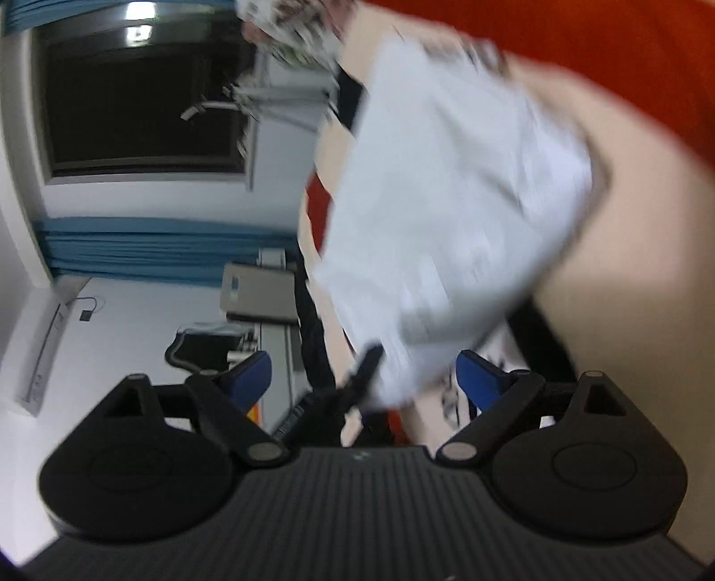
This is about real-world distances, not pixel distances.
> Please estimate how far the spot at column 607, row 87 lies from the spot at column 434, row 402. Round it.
22 centimetres
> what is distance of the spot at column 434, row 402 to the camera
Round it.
23 centimetres
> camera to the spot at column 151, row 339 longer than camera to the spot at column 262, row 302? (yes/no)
yes
